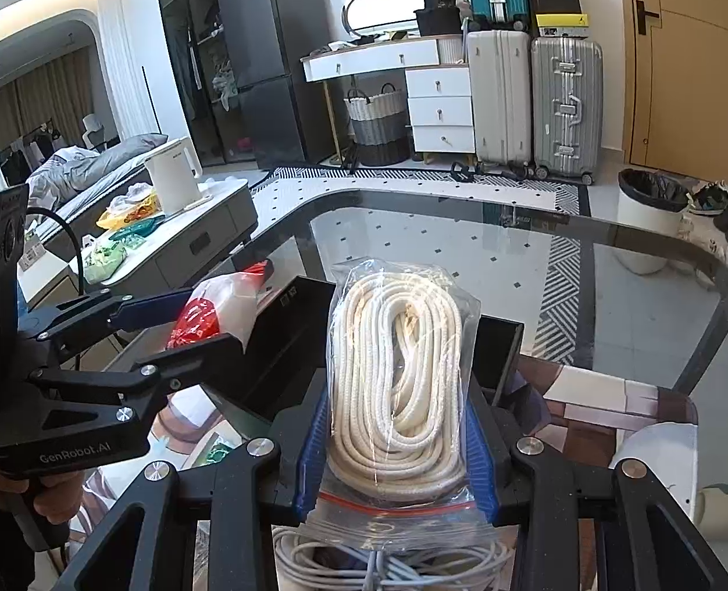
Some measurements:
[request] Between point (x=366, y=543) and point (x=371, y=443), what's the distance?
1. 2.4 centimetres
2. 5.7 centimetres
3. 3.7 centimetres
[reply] 3.
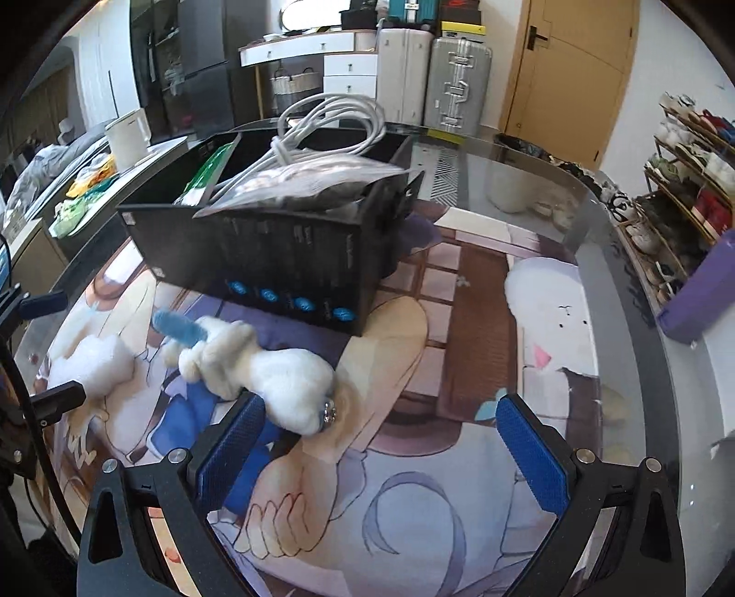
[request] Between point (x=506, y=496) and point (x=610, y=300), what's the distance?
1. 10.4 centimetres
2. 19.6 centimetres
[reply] 2.
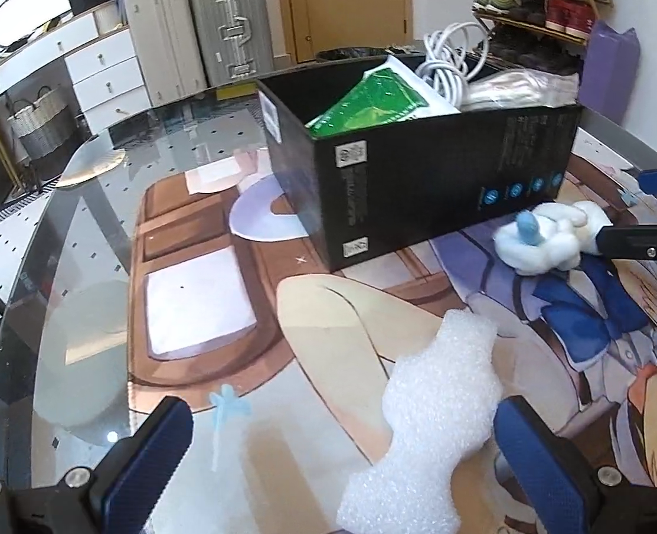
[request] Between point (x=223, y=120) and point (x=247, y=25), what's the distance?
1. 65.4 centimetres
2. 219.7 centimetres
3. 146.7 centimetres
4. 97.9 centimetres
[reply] 3.
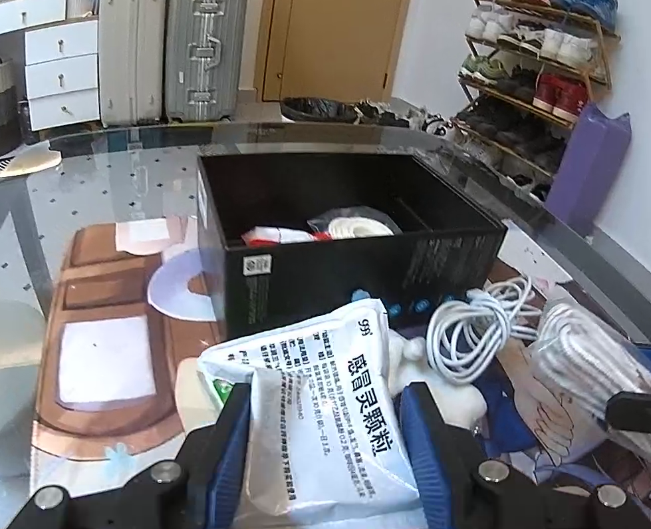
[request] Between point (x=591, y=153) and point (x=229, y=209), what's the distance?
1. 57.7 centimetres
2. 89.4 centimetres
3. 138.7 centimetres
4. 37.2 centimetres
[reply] 3.
